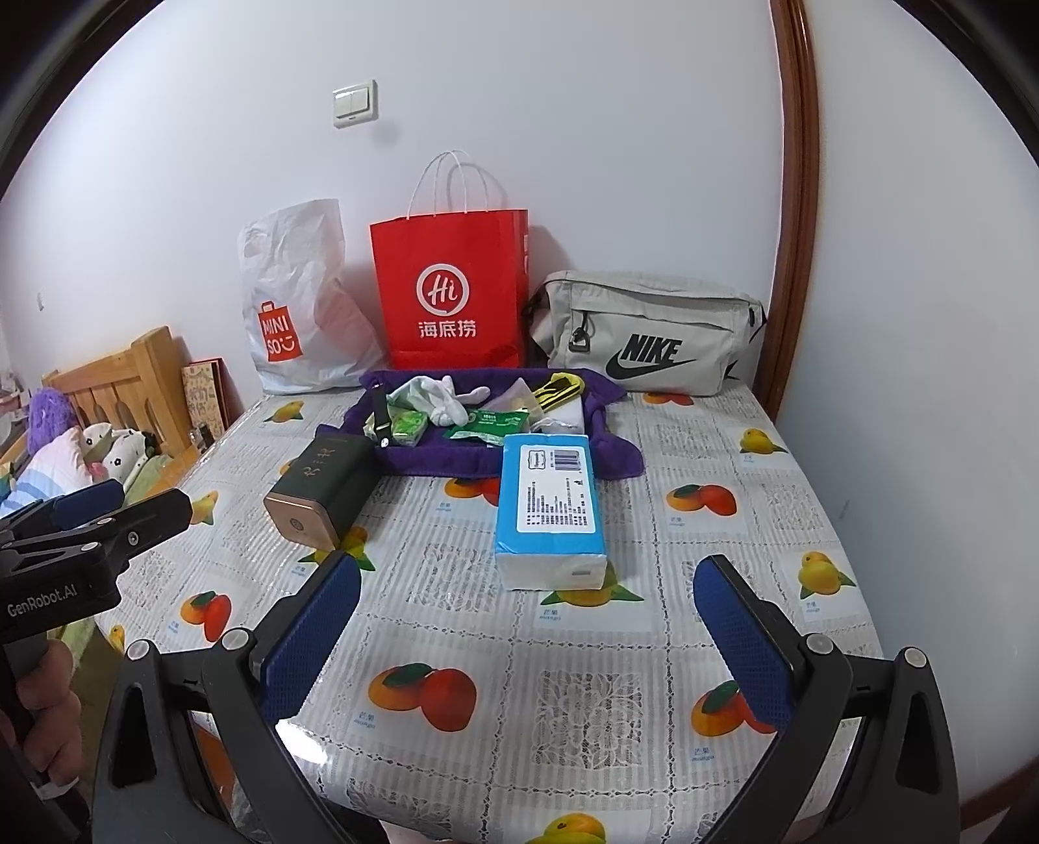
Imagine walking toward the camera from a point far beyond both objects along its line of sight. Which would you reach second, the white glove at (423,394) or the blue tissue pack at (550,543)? the blue tissue pack
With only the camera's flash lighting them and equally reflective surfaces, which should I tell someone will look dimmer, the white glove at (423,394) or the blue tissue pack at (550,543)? the white glove
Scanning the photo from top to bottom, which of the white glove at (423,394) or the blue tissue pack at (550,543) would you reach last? the blue tissue pack
